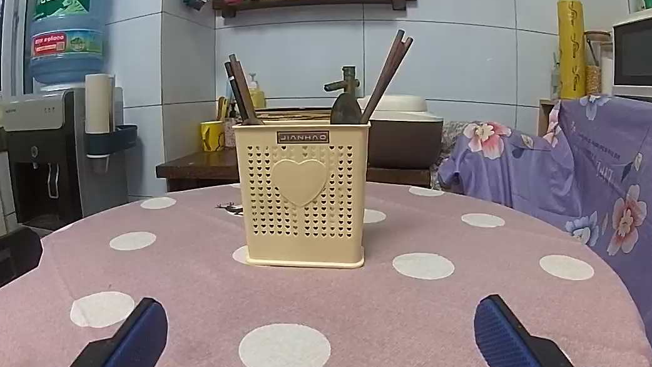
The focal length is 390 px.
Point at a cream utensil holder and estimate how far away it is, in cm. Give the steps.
Position in the image: (301, 171)
Edge pixels: (297, 265), (301, 121)
Size in the image = √((301 - 297)² + (265 - 121)²) = 144 px
Actual size ≈ 15.7 cm
Distance = focal length · actual size / size in the image = 390 · 15.7 / 144 = 42.5 cm
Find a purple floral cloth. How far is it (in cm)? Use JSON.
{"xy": [607, 185], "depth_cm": 76.6}
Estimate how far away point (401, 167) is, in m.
0.97
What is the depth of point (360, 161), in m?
0.38
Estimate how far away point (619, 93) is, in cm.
84.3
